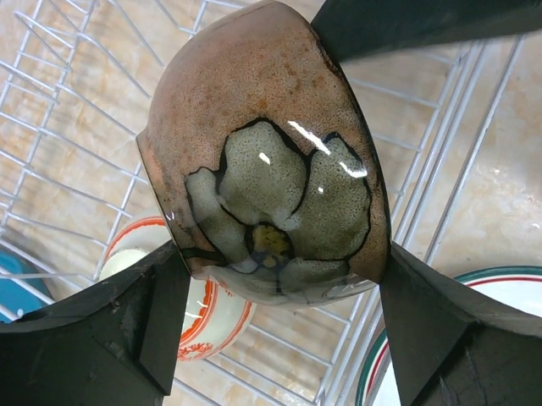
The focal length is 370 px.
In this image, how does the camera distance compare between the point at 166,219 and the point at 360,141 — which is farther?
the point at 166,219

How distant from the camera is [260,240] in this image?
0.109m

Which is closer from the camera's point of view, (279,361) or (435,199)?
(435,199)

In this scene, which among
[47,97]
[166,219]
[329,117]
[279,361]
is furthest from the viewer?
[47,97]

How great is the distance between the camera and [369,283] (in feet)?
0.409

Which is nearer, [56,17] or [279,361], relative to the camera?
[279,361]

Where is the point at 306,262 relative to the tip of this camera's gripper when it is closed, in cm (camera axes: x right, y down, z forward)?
(0.5, -0.1, -3.8)

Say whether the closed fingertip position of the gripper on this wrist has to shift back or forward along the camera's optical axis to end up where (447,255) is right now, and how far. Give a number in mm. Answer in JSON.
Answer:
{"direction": "forward", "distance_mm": 92}

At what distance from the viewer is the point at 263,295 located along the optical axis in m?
0.126

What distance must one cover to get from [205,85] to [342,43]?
4.4cm

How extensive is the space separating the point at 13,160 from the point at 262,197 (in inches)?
14.24

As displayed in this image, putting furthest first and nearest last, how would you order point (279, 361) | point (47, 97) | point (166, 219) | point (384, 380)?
point (47, 97) → point (279, 361) → point (384, 380) → point (166, 219)

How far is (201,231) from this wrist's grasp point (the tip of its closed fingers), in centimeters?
4.4

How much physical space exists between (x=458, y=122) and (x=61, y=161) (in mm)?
341

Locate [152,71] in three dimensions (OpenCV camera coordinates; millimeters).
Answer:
(-104, -116, 326)

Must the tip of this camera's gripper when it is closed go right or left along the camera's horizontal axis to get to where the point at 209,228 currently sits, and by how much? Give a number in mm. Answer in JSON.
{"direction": "left", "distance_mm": 24}

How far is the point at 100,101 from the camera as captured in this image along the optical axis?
0.340 metres

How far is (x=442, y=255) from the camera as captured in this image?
0.242 meters

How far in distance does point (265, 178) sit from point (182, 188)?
1.10 inches

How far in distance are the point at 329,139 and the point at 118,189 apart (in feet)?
0.882

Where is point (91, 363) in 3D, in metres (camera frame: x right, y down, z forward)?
(-0.035, 0.031, 0.071)

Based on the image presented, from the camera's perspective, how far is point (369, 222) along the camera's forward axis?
10.8 cm

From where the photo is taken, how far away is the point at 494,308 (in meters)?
0.080

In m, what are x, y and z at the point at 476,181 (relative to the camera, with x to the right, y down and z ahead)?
(0.138, -0.015, 0.240)

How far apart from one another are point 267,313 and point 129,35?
275mm

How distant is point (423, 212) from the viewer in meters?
0.249

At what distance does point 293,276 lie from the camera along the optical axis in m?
0.114
